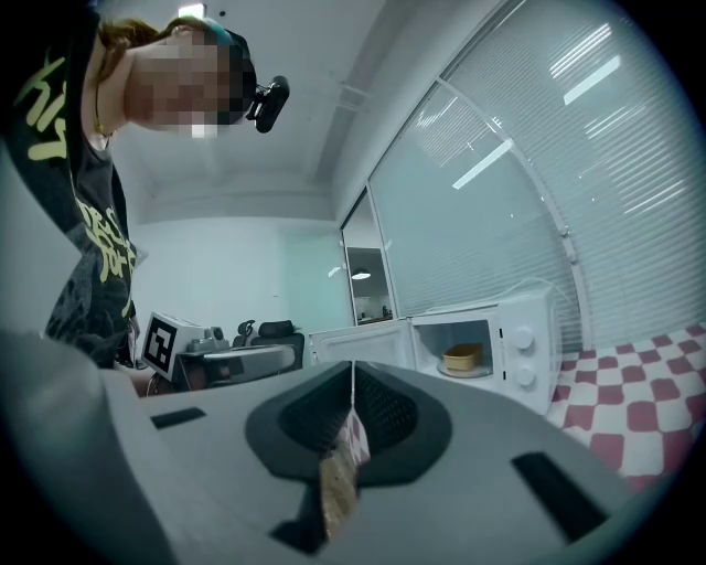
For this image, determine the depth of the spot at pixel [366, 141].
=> Approximately 58.7 inches
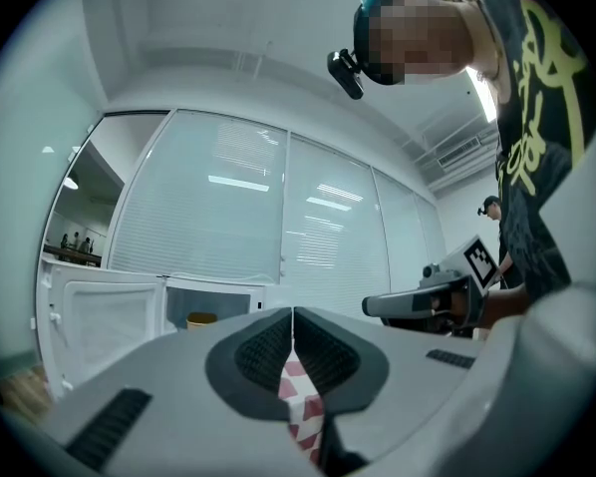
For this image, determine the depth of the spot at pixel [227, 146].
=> Approximately 38.7 inches
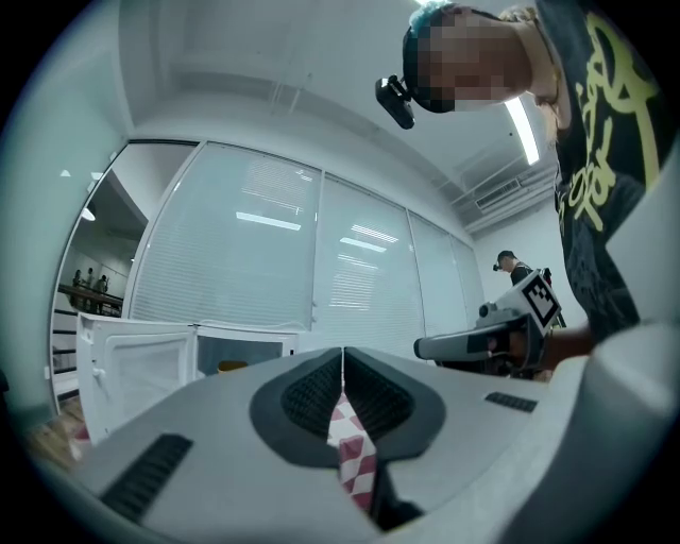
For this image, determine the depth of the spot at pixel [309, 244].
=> Approximately 42.4 inches
